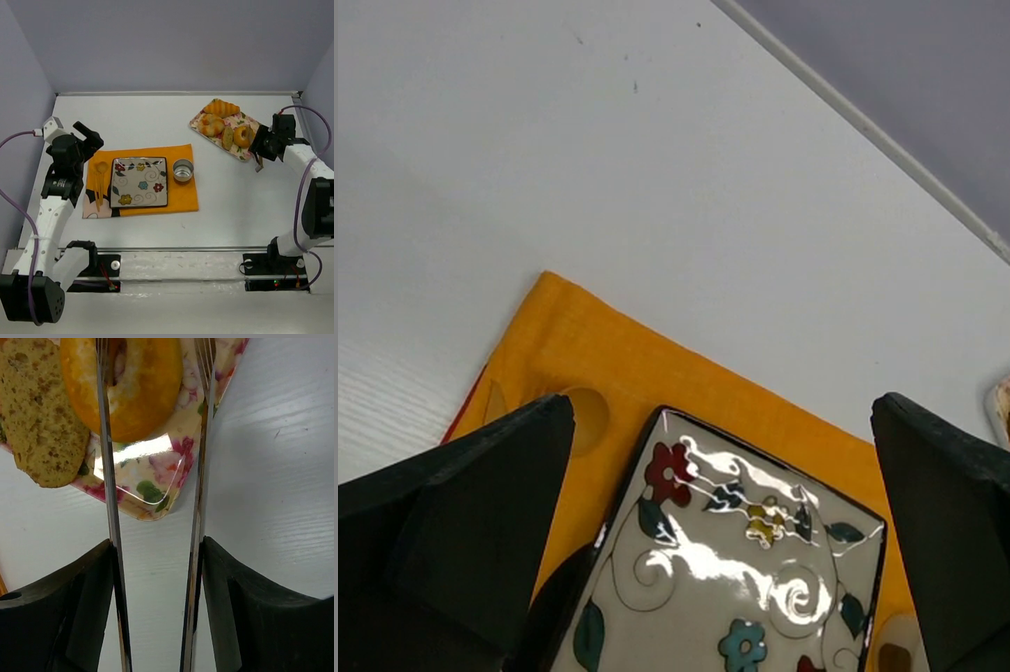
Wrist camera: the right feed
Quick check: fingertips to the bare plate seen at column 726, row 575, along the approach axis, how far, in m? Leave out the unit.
0.025
